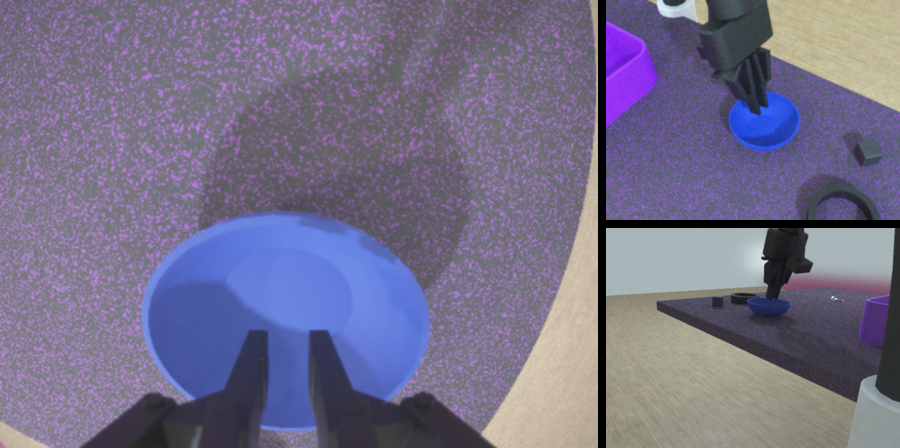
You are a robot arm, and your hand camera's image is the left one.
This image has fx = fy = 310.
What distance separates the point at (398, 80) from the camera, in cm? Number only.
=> 11
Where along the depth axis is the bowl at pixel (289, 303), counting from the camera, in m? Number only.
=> 0.14
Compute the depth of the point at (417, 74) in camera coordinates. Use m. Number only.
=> 0.11
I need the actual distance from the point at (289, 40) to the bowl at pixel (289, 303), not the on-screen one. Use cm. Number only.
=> 11
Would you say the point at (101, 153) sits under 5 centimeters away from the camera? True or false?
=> False.
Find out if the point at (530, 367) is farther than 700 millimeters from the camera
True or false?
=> True.
